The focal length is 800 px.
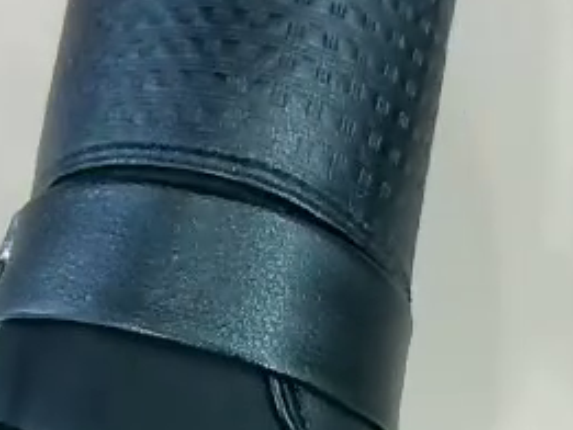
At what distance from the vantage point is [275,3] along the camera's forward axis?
0.376ft

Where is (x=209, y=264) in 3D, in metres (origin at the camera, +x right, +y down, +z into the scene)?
(-0.010, 0.006, 0.106)

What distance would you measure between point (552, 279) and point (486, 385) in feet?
0.164

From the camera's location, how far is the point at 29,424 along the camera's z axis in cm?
10.1

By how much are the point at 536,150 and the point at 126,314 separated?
0.216 meters

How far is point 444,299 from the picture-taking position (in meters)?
0.302

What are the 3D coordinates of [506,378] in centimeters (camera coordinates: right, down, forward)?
(8.6, 6.4, 30.1)

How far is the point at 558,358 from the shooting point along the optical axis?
29.5 cm

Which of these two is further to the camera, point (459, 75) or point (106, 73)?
point (459, 75)

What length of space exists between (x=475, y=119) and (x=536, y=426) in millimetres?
125

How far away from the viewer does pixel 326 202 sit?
0.373 feet

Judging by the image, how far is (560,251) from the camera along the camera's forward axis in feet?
0.944

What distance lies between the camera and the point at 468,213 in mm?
294

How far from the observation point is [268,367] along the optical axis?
10.4cm

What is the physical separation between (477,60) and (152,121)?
7.79 inches

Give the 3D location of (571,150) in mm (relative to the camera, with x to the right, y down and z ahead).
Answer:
(104, -25, 281)

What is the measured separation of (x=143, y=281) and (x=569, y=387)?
0.238 metres

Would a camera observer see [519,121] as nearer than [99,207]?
No

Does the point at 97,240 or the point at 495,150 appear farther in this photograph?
the point at 495,150

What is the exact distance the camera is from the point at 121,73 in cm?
11.7
